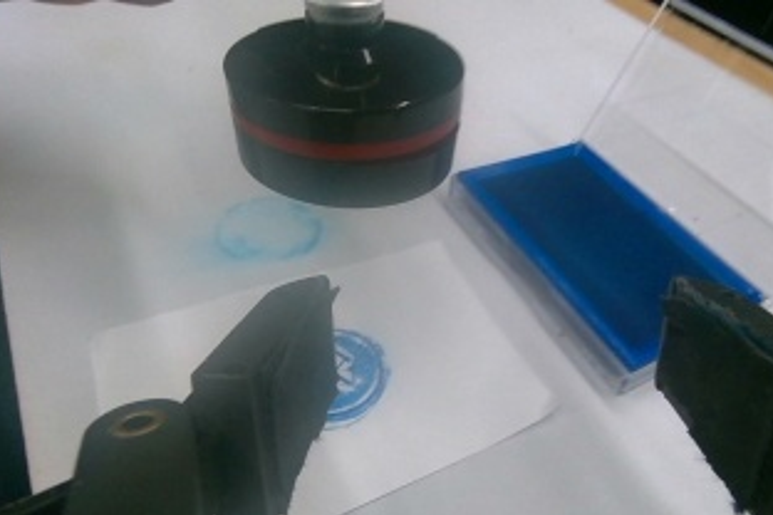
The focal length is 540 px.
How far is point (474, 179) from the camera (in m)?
0.273
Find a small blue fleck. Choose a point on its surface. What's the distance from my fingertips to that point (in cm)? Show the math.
Where the fingertips would meet: pixel (497, 328), depth: about 11.2 cm
Small blue fleck: pixel (268, 229), depth: about 25.5 cm
Forward = object depth - fingertip depth = 25.5 - 11.2 = 14.3 cm
Right of the fingertips: about -9.7 cm
Down from the fingertips: about -3.9 cm
Distance = sqrt(forward^2 + right^2 + down^2) = sqrt(14.3^2 + (-9.7)^2 + (-3.9)^2) = 17.7 cm
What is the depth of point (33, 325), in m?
0.206
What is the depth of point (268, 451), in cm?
7.0
